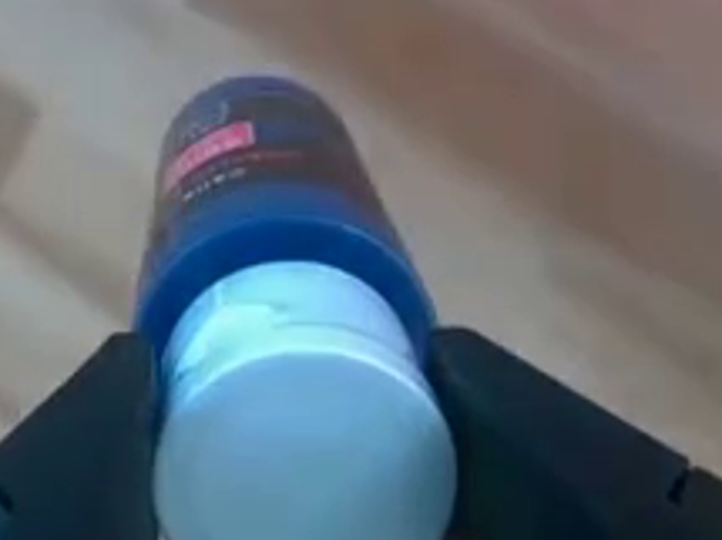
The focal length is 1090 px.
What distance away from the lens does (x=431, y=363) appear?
0.100 metres

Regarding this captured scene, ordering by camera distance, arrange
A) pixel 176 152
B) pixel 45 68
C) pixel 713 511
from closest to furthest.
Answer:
pixel 713 511 → pixel 176 152 → pixel 45 68

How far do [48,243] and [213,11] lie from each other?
3.14 inches

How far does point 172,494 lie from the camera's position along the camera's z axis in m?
0.095

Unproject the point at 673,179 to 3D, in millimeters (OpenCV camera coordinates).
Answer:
(79, -24, 293)

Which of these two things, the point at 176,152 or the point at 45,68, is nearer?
the point at 176,152

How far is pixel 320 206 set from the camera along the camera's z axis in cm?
12.0

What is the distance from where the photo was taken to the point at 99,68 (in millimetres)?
288

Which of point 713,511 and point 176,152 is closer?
point 713,511

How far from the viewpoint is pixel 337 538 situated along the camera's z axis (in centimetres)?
9.8

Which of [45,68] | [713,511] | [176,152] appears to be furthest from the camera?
[45,68]

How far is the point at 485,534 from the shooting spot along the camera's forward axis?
89 millimetres

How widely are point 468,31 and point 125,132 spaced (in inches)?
3.75

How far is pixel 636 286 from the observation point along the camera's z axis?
29.9 centimetres

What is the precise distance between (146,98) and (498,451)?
0.225 m

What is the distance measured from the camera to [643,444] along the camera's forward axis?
3.24 inches

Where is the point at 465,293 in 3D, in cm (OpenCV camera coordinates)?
(2.7, 0.6, 30.0)

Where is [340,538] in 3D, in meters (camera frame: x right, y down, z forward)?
(-0.002, 0.023, 0.098)

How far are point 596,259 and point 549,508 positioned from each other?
0.227 m

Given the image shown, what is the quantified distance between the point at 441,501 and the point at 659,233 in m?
0.215

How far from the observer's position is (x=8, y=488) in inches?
2.73

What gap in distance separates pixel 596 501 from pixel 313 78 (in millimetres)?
227

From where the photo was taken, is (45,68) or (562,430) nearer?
(562,430)
